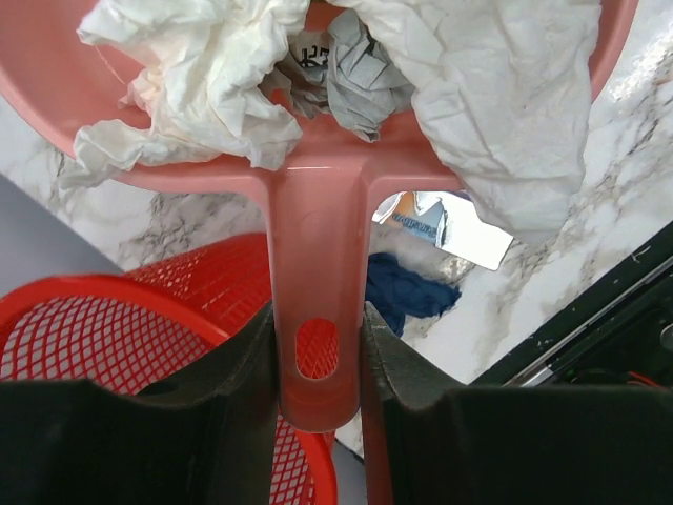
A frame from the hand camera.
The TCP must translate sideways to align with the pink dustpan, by 61 mm left.
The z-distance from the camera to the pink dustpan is 99 mm.
